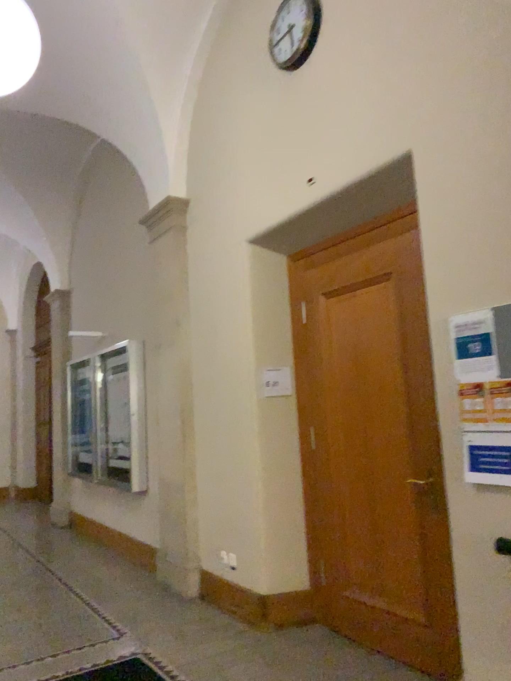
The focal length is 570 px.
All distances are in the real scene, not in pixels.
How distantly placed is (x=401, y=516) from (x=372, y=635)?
78 centimetres

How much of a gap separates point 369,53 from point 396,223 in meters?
0.92

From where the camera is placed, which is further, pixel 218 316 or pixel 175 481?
pixel 175 481

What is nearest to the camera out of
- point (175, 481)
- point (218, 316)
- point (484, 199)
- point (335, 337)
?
point (484, 199)

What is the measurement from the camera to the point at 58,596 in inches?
177

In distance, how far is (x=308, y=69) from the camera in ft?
11.5

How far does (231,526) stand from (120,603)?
1.07 metres

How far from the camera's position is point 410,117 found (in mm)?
2781

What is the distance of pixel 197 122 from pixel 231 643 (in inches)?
155

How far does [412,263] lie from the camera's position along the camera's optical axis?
318 cm

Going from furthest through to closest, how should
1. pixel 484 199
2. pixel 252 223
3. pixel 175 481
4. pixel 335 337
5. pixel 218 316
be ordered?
pixel 175 481, pixel 218 316, pixel 252 223, pixel 335 337, pixel 484 199

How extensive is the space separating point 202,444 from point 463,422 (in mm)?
2516

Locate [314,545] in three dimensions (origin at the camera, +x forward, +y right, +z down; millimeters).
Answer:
(3879, 408, 1451)

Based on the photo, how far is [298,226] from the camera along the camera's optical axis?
3.74 metres

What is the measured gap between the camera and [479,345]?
7.86 ft

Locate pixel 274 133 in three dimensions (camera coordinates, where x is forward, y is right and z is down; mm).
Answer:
(3807, 133, -1343)

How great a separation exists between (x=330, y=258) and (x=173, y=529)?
265cm

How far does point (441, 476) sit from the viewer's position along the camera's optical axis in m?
2.74

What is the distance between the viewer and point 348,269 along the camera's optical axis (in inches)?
143

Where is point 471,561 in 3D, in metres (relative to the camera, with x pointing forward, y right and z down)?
(2.43, 0.93, 0.98)

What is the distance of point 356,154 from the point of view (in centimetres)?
312

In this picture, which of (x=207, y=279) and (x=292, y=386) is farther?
(x=207, y=279)

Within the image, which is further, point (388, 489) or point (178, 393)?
point (178, 393)
